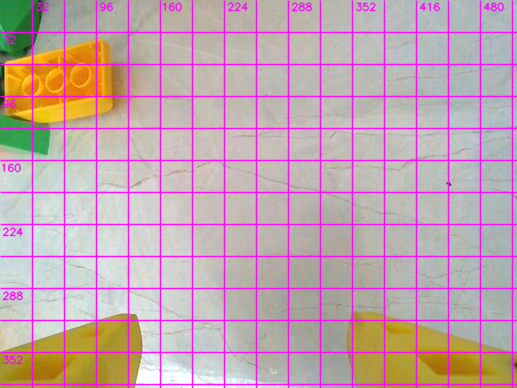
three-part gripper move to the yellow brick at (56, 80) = left by 100mm; up by 52mm; forward by 123mm
